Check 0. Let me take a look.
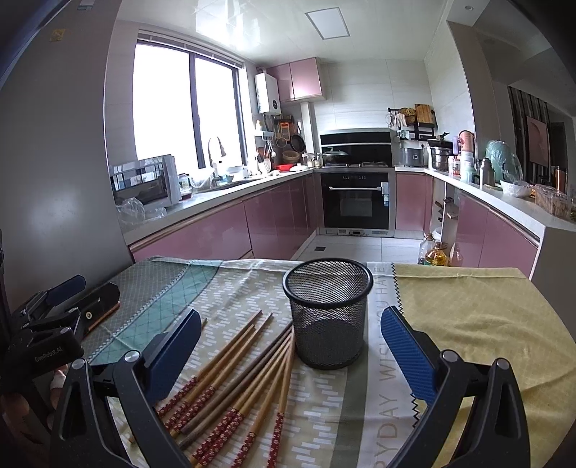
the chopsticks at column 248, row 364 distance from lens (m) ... 0.227
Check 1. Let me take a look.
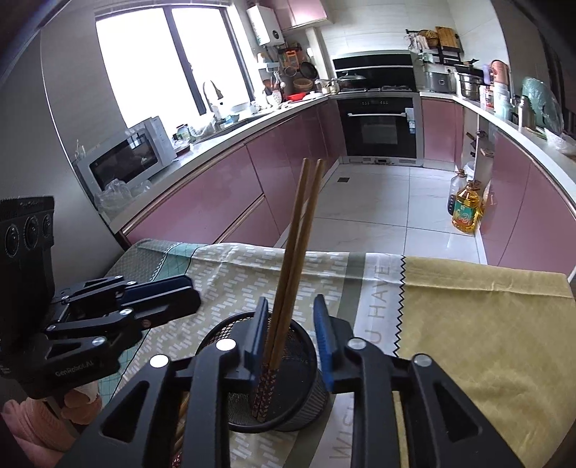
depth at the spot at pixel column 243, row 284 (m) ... 0.309
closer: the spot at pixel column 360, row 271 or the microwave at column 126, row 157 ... spot at pixel column 360, row 271
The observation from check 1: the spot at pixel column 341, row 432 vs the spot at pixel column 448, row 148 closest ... spot at pixel column 341, row 432
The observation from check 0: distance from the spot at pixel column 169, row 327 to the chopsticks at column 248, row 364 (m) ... 0.158
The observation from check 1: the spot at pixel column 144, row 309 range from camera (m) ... 0.110
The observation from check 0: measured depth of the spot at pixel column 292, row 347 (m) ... 0.244
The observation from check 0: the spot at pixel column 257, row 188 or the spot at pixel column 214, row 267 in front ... spot at pixel column 214, row 267
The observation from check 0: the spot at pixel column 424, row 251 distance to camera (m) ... 1.493
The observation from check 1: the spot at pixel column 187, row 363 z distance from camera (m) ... 0.071
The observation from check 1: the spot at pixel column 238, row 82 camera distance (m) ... 1.677
